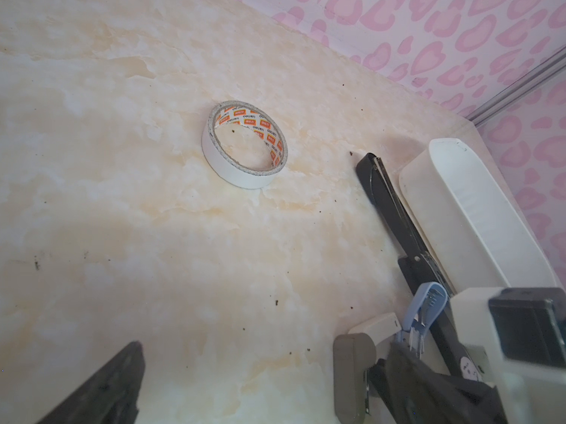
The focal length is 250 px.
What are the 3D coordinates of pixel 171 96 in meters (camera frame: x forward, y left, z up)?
(0.262, 0.121, 0.116)

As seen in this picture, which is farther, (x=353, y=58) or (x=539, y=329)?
(x=353, y=58)

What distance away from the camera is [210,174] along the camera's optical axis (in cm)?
24.7

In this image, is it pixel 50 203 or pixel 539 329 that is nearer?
pixel 539 329

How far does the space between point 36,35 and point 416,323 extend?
17.94 inches

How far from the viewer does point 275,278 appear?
23.8 centimetres

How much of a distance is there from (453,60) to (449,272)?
20.05 inches

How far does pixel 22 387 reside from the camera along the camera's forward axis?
12.9 cm

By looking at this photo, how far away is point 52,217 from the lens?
16.6 cm

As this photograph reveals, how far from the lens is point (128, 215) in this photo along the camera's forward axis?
0.193 meters

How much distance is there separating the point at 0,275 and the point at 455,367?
1.379 feet

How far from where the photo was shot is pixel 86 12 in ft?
0.824

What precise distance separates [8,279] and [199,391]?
13.9 cm

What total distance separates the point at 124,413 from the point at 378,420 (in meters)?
0.235

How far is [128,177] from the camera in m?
0.205

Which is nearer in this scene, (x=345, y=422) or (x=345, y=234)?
(x=345, y=422)

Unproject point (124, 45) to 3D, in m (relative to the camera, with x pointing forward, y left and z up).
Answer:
(0.258, 0.171, 0.168)

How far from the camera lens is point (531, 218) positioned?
0.686 metres

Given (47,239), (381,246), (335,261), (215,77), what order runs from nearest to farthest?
(47,239)
(335,261)
(215,77)
(381,246)

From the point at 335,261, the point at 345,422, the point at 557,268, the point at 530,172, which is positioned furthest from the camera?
the point at 530,172

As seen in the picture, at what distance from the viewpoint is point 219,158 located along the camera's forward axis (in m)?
0.238

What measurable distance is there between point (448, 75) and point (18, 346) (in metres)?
0.859

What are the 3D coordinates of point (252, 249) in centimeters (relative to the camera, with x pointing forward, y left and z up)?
(23.8, 3.0, -3.3)
